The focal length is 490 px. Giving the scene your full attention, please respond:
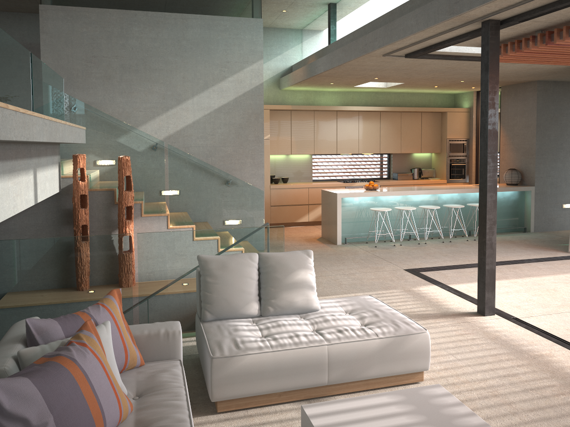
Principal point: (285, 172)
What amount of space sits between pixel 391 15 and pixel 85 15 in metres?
4.42

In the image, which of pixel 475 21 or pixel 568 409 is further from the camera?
pixel 475 21

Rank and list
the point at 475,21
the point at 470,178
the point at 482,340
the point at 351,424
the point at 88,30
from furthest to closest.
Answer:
the point at 470,178
the point at 88,30
the point at 475,21
the point at 482,340
the point at 351,424

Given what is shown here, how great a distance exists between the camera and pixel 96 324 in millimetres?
2741

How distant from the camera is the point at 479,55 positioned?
22.1ft

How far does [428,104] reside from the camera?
11.8 meters

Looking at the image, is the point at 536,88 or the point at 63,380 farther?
the point at 536,88

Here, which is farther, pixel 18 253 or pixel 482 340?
pixel 482 340

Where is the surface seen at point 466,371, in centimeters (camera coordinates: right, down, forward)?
(139, 152, 376)

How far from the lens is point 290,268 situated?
155 inches

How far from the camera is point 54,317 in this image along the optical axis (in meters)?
4.14

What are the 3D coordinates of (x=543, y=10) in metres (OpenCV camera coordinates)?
(2.28, -1.42, 4.33)

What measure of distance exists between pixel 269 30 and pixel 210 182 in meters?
5.30

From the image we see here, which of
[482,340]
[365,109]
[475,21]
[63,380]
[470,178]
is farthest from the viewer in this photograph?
[470,178]

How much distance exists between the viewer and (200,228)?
258 inches

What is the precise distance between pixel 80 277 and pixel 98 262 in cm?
18

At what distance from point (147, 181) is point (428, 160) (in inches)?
302

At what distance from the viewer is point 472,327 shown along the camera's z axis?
465 centimetres

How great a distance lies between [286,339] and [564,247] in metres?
6.74

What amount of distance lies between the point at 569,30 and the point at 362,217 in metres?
4.72

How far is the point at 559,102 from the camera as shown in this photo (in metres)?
9.63

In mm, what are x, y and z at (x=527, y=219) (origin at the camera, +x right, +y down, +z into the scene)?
(4774, 937, 9665)

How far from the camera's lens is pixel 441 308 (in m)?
5.19
